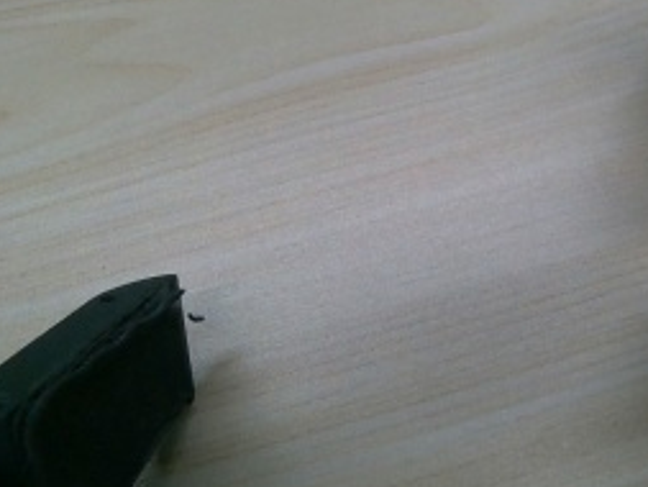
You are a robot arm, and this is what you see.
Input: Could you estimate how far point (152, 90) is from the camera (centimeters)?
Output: approx. 13.8 cm
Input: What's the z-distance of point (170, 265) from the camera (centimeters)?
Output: approx. 11.4 cm
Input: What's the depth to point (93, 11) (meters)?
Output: approx. 0.154 m
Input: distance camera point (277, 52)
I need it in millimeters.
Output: approx. 139 mm
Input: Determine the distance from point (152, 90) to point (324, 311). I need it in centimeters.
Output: approx. 7.0 cm
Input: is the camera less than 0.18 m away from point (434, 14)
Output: yes
